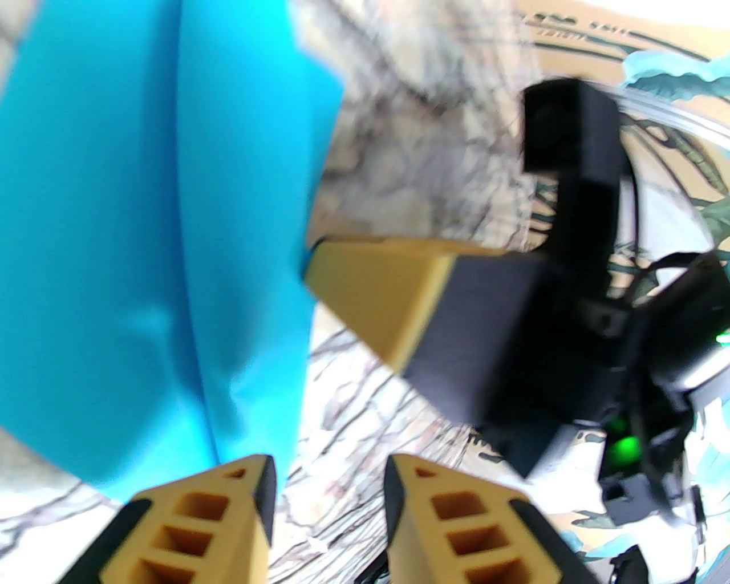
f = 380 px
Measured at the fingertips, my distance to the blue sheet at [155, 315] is 5.4 centimetres.
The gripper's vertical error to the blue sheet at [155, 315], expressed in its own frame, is 3.5 centimetres up.
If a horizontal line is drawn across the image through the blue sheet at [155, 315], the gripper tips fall below it.
